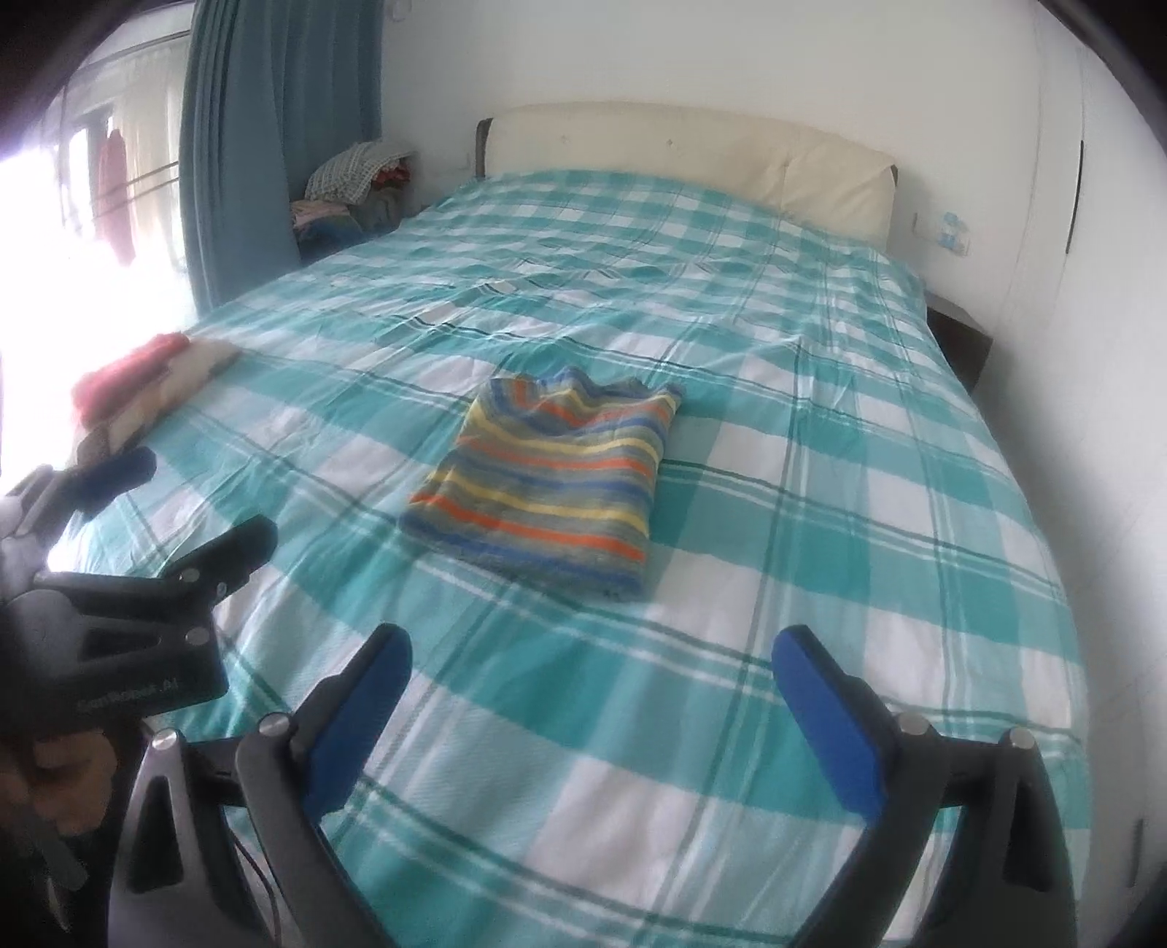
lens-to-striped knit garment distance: 35.3 centimetres.
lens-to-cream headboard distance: 108.1 centimetres.
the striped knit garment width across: 16.9 centimetres.
